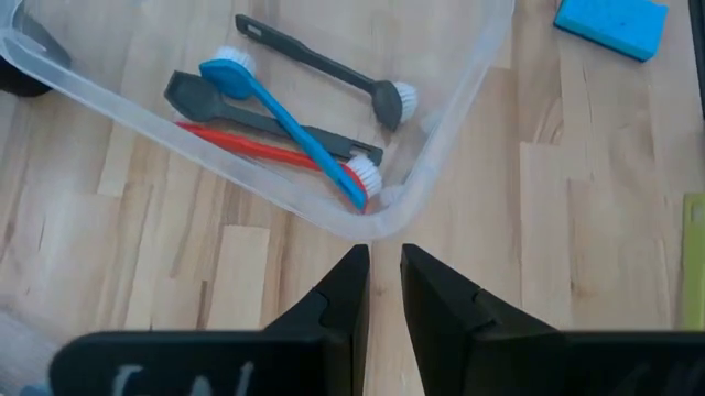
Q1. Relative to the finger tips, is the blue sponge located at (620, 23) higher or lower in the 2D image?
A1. higher

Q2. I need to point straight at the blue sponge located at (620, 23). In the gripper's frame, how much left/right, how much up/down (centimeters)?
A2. 26 right; 10 up

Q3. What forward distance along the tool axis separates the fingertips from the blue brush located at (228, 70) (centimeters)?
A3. 24

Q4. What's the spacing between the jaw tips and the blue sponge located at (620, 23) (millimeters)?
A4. 422

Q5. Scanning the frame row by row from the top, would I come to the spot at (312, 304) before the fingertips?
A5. no

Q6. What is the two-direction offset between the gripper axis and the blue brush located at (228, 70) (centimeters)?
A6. 12 left; 6 up

